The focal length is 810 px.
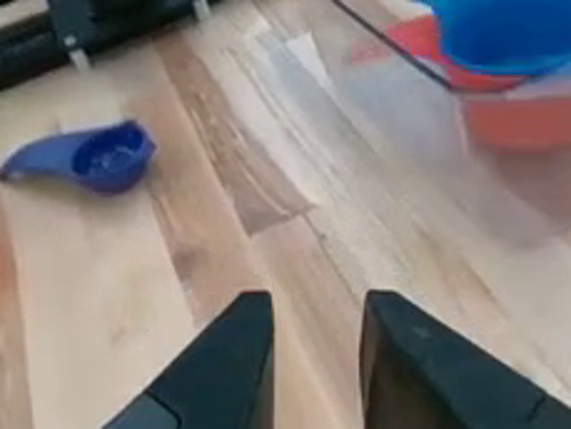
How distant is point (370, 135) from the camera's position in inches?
19.10

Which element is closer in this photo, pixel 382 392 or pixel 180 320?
pixel 382 392

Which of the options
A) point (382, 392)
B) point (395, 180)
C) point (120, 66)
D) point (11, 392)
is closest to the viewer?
point (382, 392)

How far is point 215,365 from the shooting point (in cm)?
8.1

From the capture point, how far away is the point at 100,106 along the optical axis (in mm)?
593

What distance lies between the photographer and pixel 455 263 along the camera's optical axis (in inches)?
15.51

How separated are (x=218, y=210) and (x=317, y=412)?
0.157 m

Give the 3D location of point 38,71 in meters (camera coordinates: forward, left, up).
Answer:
(0.659, 0.206, 0.119)

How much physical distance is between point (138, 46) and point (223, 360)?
601 mm

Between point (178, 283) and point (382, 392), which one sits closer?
point (382, 392)

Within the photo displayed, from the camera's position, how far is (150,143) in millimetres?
496

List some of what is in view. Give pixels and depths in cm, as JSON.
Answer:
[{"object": "red cup", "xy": [532, 115], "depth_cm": 34.2}]

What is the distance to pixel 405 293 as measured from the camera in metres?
0.388

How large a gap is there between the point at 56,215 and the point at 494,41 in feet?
0.928

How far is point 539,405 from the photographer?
7.4cm

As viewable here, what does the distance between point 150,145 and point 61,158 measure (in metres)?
0.065

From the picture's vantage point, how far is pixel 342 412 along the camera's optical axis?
34.6cm

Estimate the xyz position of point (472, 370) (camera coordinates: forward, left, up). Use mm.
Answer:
(82, -19, -16)
